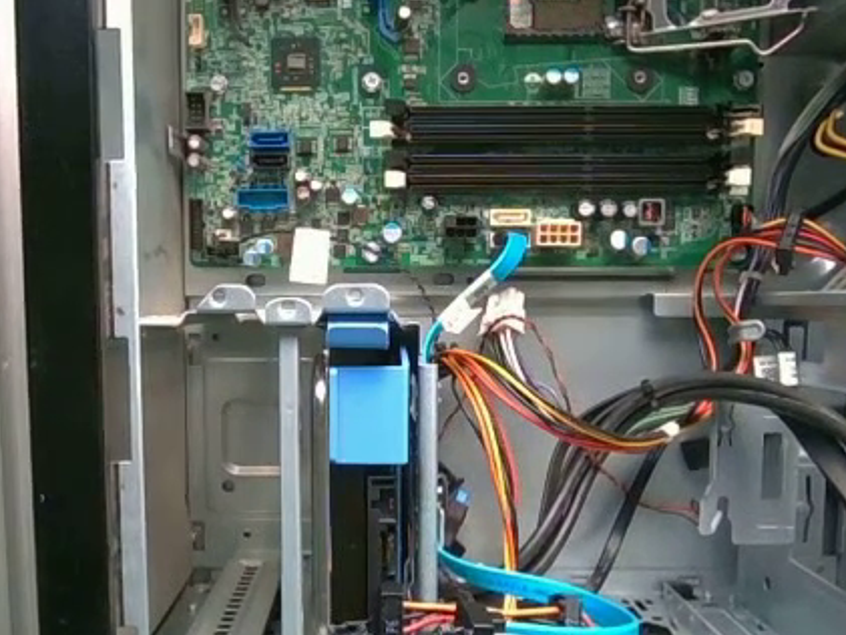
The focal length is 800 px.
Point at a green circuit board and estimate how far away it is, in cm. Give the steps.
Pixel: (298, 63)
Endpoints: (187, 77), (754, 77)
Size in the image = 754 - 187 = 567 px
Physical size ≈ 24.4 cm
Depth = focal length × physical size / size in the image = 800 × 24.4 / 567 = 34.4 cm
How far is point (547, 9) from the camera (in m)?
0.34
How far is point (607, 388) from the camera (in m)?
0.37
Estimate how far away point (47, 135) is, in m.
0.19
